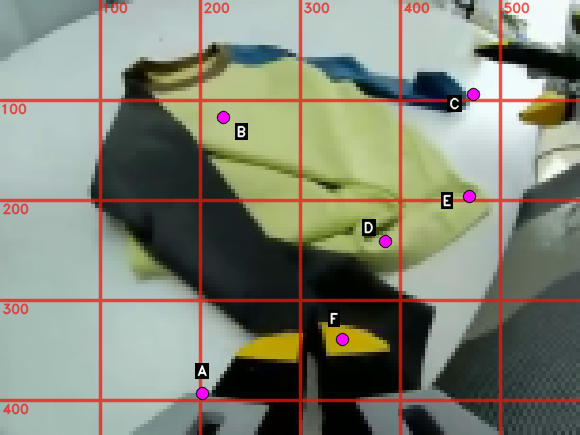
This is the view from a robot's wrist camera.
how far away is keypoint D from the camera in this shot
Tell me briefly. Approximately 18.0 cm.
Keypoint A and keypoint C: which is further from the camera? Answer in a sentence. Keypoint C lies farther out.
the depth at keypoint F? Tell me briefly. Estimated at 10.0 cm.
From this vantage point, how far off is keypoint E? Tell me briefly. Somewhere near 23.8 cm.
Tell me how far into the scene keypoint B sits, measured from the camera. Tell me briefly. Somewhere near 25.9 cm.
